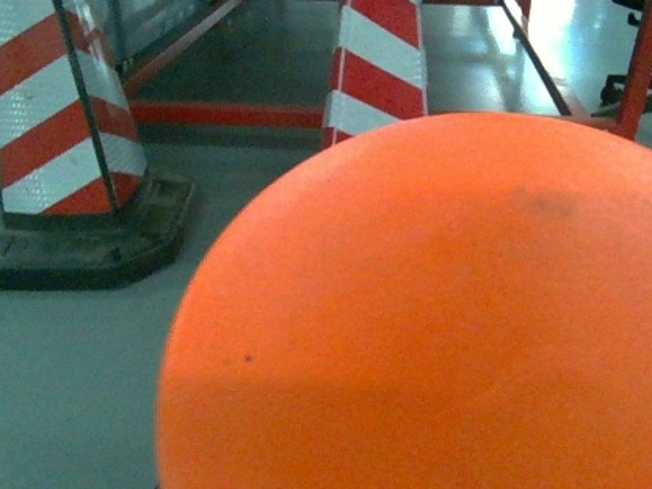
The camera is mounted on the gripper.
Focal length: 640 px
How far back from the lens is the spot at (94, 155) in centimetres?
107.0 centimetres or so.

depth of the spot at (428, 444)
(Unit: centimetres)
The depth is 6.7 centimetres.

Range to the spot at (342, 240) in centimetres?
Roughly 8.4 centimetres from the viewpoint.

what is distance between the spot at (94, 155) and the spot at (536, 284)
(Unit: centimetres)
It's about 108.5 centimetres.

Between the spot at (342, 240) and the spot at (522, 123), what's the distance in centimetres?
3.7 centimetres

